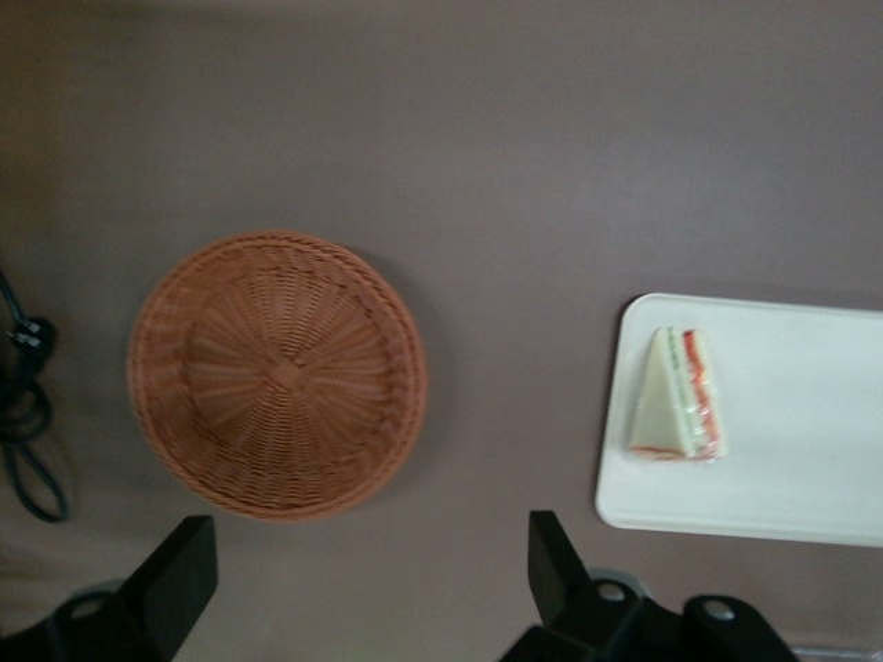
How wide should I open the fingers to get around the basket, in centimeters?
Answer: My estimate is 29.0 cm.
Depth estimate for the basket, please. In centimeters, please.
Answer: 56.0 cm from the camera.
